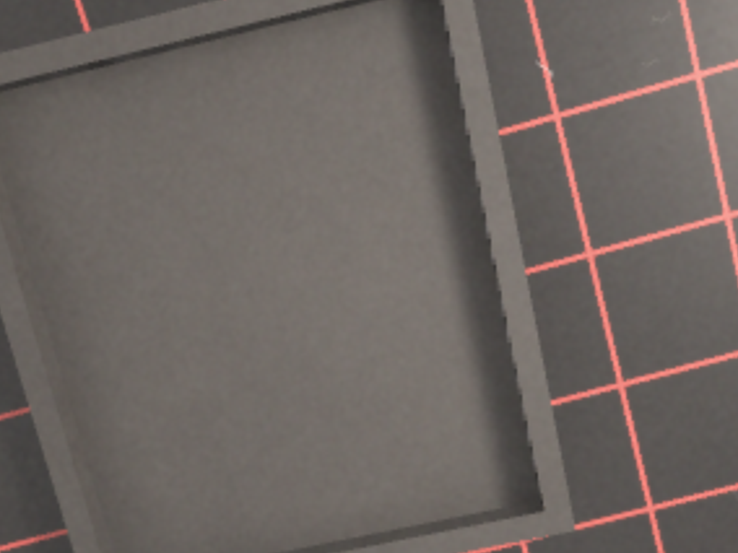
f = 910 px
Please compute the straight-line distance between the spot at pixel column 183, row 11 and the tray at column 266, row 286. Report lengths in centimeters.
Roughly 7.5 cm.
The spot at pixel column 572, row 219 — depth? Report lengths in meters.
Roughly 0.257 m.
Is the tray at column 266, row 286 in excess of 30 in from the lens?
No.
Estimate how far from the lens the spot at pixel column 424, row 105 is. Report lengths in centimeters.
Roughly 25.3 cm.
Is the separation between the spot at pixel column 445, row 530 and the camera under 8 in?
No.
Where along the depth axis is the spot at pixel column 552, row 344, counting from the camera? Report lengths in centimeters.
Roughly 26.0 cm.
